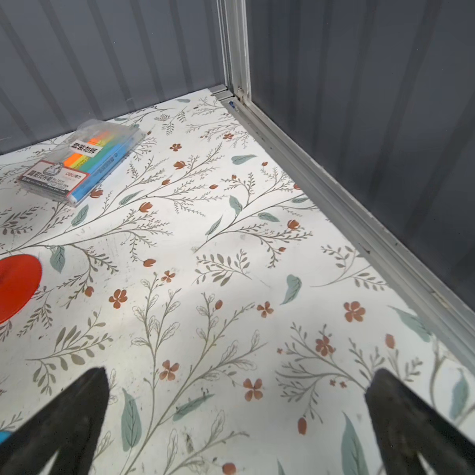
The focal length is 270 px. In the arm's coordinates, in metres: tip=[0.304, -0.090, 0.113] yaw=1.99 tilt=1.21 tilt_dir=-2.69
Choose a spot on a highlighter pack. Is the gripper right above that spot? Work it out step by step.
Highlighter pack: at (84, 159)
Going straight down, the gripper lands at: (249, 429)
Error right in the image ≈ -0.202 m
Error up in the image ≈ 0.274 m
Image right, in the arm's axes = (cos(yaw), sin(yaw)) = (cos(1.99), sin(1.99)) = (-0.407, 0.913)
Image up, in the arm's axes = (-sin(yaw), cos(yaw)) = (-0.913, -0.407)
Move = error right * image right + error up * image up = -0.202 * (-0.407, 0.913) + 0.274 * (-0.913, -0.407) = (-0.168, -0.296) m
Goal = tip + move = (0.304, -0.090) + (-0.168, -0.296) = (0.136, -0.386) m
Length of the move = sqrt((-0.168)^2 + (-0.296)^2) = 0.340 m
Lined up (within 0.02 m)? 0.340 >= 0.02, so no
